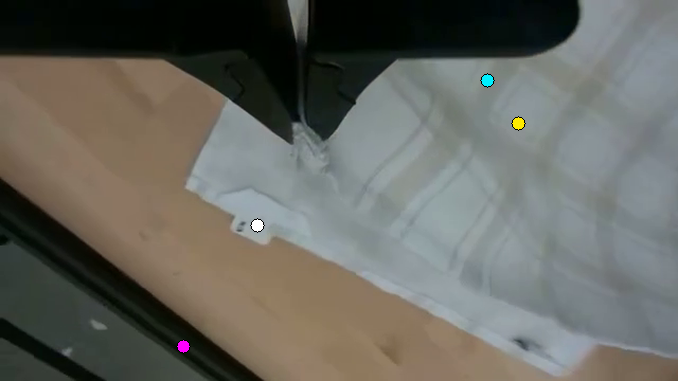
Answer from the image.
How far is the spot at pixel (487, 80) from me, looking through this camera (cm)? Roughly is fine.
I'd estimate 26 cm.

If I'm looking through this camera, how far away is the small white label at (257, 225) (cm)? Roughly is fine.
Somewhere near 29 cm.

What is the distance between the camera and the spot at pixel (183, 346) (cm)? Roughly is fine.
Roughly 31 cm from the viewpoint.

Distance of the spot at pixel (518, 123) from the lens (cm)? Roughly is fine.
27 cm from the camera.

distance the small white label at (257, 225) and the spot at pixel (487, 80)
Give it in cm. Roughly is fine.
That's roughly 21 cm.

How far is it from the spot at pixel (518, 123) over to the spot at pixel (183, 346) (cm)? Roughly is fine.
Estimated: 35 cm.

